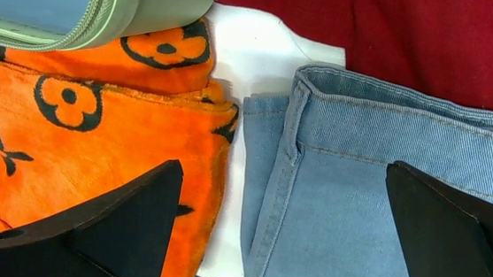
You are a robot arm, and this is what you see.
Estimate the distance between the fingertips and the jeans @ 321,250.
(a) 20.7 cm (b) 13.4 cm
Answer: b
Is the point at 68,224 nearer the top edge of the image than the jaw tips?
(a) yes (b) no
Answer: b
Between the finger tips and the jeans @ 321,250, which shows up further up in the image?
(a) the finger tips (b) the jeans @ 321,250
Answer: a
